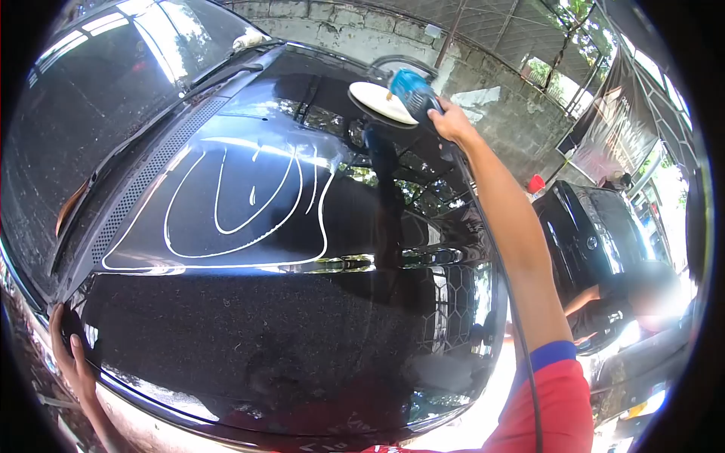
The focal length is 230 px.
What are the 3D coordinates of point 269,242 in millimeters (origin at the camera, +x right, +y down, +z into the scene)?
(-111, 20, 305)

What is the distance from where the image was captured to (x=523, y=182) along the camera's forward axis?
2.662 m

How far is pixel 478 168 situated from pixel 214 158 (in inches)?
16.94

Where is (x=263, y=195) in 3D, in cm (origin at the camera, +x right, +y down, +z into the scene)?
(-13.2, -4.9, 33.4)

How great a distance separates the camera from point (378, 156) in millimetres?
622

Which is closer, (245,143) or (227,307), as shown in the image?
(227,307)

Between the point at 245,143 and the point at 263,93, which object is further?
the point at 263,93

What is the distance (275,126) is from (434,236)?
132.7cm

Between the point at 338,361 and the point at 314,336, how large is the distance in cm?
4.4

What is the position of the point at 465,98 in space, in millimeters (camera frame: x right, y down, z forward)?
(1229, -1389, 1975)

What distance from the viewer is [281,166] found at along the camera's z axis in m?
0.374

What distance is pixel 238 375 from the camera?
200mm

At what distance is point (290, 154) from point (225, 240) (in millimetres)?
198

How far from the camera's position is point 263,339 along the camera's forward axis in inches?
9.13

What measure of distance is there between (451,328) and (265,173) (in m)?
0.795

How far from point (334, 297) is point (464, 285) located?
71.6 cm

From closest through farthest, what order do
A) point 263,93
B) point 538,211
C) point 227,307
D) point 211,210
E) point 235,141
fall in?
point 227,307, point 211,210, point 235,141, point 263,93, point 538,211

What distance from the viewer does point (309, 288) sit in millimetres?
282

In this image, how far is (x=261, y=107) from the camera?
448 mm

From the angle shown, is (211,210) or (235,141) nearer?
(211,210)

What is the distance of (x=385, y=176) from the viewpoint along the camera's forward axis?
0.591 metres

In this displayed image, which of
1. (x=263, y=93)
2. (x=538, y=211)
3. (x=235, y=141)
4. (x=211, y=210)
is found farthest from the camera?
(x=538, y=211)

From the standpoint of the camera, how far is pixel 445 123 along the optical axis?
0.366 m
